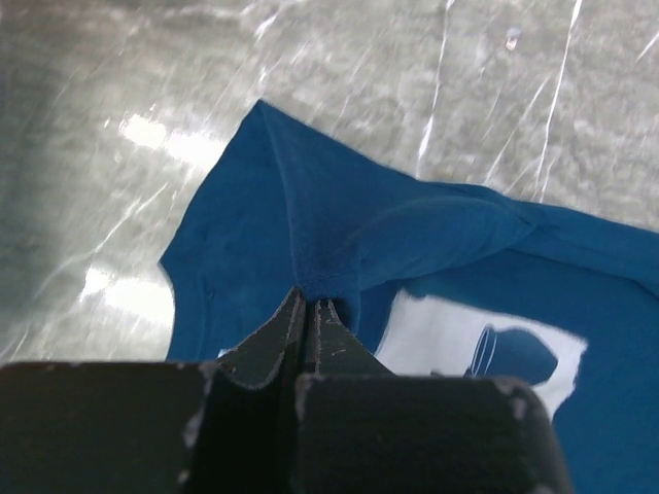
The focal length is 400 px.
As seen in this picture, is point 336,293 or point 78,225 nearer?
point 336,293

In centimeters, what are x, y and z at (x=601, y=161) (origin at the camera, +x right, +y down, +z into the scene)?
(22.6, -7.3, 32.9)

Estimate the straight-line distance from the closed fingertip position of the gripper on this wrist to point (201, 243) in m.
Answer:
0.172

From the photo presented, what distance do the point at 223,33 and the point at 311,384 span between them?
0.309 m

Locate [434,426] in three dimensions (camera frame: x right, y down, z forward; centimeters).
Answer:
(0.8, 1.4, 3.1)

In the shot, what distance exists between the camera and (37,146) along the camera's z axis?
0.280 metres

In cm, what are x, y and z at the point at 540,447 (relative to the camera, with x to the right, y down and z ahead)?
(1.6, 1.5, 3.0)

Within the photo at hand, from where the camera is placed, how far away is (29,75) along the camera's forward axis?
273 mm

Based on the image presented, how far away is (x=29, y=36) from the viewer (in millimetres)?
270

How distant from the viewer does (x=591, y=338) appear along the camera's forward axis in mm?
344

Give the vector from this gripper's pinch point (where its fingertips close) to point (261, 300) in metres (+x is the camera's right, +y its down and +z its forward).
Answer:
(-0.045, 0.021, 0.158)

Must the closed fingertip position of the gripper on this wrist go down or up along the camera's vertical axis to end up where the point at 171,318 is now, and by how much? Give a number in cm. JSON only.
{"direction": "down", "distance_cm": 3.5}

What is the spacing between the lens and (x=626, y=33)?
0.317m

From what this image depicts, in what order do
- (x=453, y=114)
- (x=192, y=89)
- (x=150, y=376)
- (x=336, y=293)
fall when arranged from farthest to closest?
(x=453, y=114), (x=192, y=89), (x=336, y=293), (x=150, y=376)

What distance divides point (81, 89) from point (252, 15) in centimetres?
13.0

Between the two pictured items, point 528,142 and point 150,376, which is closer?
point 150,376

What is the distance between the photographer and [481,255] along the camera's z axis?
30.5 centimetres

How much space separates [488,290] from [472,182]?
0.089 meters

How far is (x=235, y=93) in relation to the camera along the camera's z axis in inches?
11.43

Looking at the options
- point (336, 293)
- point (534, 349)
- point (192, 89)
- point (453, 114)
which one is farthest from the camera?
point (534, 349)

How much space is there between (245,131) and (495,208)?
0.190 m

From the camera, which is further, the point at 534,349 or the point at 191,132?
the point at 534,349

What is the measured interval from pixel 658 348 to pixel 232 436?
0.428 m

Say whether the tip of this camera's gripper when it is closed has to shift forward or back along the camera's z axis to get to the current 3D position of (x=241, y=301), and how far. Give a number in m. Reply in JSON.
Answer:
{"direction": "forward", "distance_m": 0.157}

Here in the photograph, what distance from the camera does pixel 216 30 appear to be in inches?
11.14

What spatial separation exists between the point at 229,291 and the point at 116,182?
0.113 meters

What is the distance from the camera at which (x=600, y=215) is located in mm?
336
